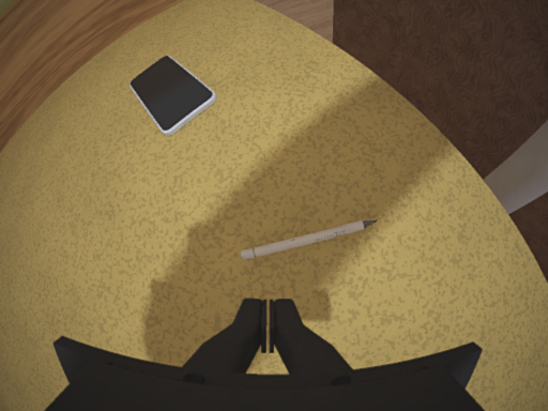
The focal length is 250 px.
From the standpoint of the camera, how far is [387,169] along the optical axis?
0.198 m

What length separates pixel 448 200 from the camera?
0.593 feet

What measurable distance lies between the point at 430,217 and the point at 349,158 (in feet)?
0.277

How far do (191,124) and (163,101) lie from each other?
54 millimetres

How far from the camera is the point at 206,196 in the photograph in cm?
21.1

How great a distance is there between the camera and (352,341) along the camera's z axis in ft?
0.514

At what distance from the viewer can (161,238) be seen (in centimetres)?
20.3

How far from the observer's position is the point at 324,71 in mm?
245

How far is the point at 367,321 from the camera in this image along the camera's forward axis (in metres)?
0.160

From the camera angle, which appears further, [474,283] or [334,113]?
[334,113]

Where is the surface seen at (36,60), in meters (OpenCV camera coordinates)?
(-0.454, -0.278, 0.276)

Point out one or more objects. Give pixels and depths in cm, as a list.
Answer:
- pen [305,240]: 18.0 cm
- phone [171,94]: 25.3 cm

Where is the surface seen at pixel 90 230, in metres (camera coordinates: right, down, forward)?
(-0.192, 0.026, 0.217)

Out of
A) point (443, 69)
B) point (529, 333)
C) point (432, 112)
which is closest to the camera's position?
point (529, 333)

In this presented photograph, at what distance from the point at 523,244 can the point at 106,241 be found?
402mm

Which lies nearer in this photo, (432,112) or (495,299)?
(495,299)

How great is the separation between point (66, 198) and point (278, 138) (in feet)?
0.862

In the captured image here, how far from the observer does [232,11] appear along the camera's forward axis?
324 mm
